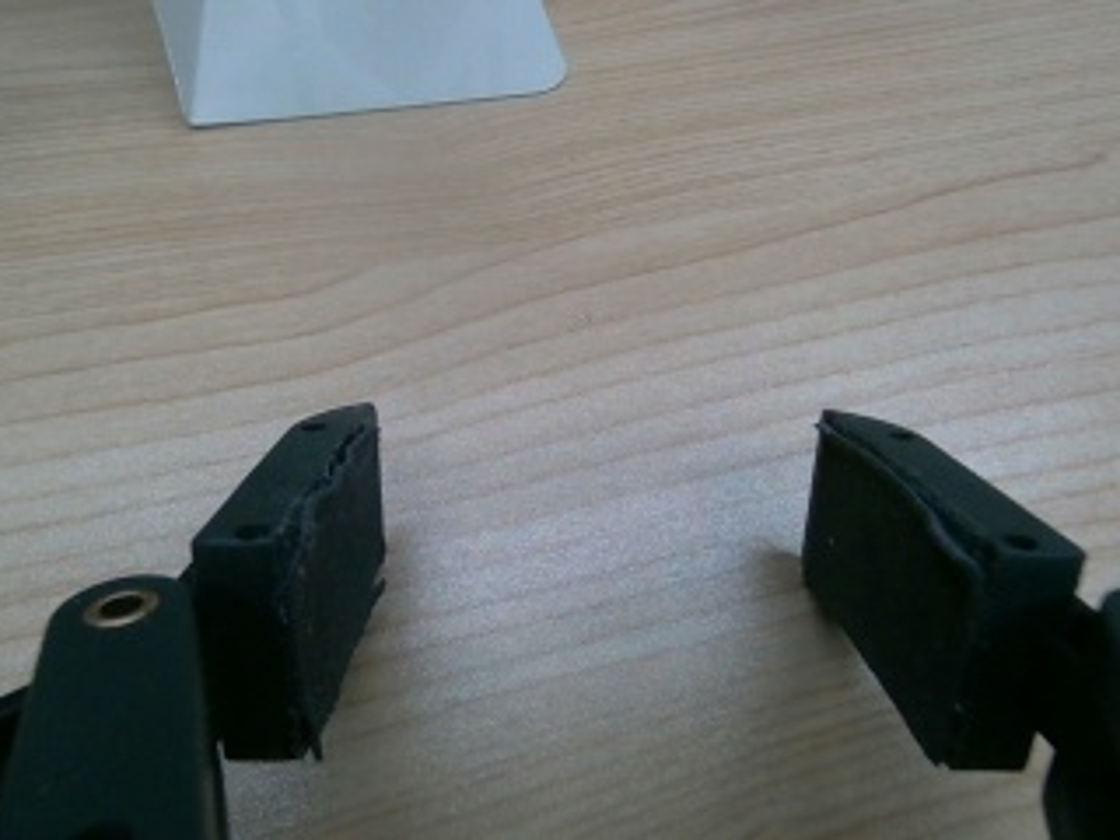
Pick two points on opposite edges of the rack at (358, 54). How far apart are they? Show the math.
Physical span ≈ 8.9 cm
Edges: (169, 63), (565, 63)
Apparent span = 565 - 169 = 396 px
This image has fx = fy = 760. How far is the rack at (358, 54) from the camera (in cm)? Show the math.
Distance = focal length × physical span / apparent span = 760 × 8.9 / 396 = 17.1 cm
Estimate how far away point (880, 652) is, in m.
0.08
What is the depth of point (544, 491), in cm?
11.4
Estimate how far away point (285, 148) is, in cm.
15.9
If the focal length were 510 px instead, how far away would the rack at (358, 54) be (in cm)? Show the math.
Distance = focal length × physical span / apparent span = 510 × 8.9 / 396 = 11.5 cm
